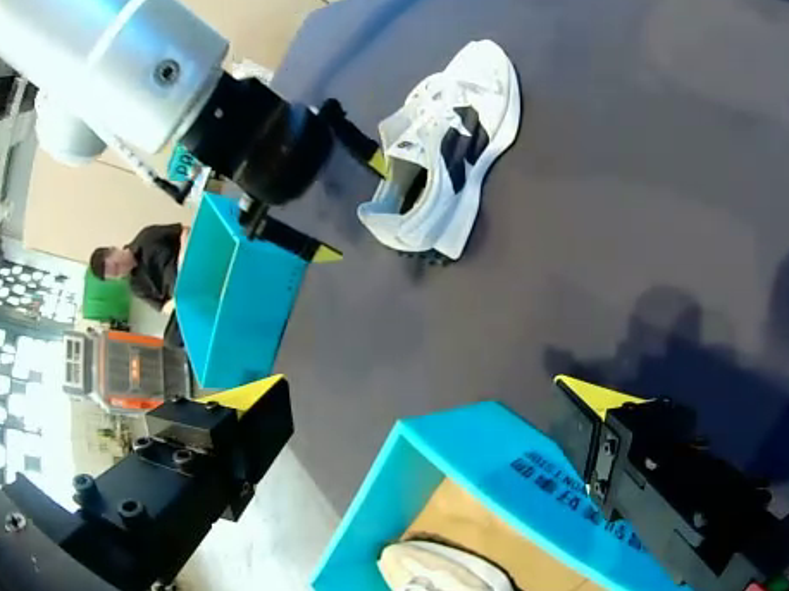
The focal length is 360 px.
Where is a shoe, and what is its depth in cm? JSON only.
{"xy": [457, 123], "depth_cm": 37.2}
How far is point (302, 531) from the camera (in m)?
0.497
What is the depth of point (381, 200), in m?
0.401
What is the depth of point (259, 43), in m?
1.859
